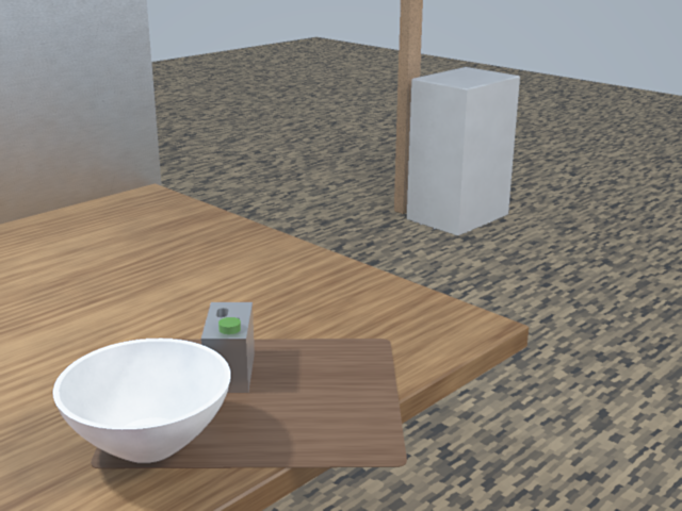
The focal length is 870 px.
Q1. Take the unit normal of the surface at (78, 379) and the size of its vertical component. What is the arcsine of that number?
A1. 22 degrees

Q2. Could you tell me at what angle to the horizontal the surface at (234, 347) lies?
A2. 90 degrees

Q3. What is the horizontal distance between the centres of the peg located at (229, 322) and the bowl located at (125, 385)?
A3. 12cm

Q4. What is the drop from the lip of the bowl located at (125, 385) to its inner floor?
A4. 6cm

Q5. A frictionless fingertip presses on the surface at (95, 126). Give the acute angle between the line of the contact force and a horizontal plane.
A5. 0 degrees

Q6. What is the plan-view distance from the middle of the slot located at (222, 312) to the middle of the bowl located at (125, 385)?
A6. 15cm

